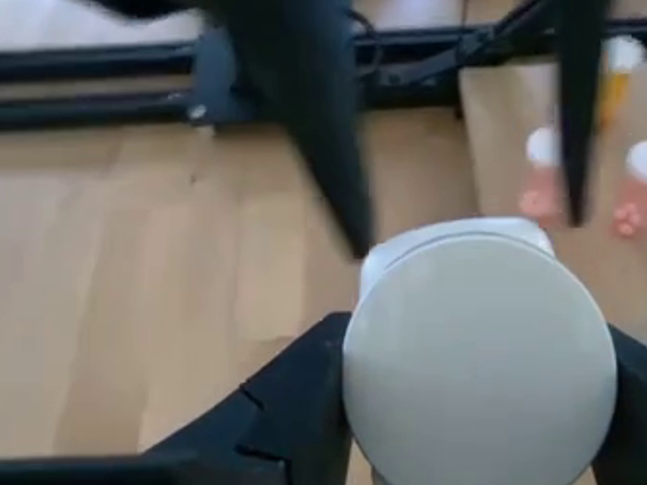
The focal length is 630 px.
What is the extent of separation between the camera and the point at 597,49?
0.132 meters

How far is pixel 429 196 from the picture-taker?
1.444 feet

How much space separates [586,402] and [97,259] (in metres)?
0.396

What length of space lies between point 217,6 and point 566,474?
121 mm

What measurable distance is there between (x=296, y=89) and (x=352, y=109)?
1.7 cm

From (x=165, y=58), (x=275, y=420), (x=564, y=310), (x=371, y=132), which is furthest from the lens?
(x=165, y=58)

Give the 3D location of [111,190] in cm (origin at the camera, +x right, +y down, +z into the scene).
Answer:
(-14.9, -3.7, 47.6)

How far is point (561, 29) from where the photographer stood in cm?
13.3

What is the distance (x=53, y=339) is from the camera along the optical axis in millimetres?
413

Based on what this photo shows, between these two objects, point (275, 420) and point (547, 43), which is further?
point (547, 43)

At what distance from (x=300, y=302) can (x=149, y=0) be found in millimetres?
256

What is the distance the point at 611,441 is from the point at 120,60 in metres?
0.519

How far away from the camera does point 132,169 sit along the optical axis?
48.6 centimetres

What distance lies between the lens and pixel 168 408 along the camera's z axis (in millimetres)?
379

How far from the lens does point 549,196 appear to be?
34.8 centimetres

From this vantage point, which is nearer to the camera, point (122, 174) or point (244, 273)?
point (244, 273)

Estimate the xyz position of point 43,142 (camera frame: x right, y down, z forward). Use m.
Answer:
(-0.209, -0.076, 0.511)

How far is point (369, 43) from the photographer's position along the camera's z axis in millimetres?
496

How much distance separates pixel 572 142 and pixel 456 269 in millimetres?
55

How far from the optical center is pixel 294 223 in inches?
17.39

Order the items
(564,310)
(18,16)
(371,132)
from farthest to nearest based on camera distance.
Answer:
1. (18,16)
2. (371,132)
3. (564,310)

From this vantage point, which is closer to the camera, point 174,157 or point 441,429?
point 441,429

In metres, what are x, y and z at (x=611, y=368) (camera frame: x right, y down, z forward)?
(0.039, 0.017, 0.081)
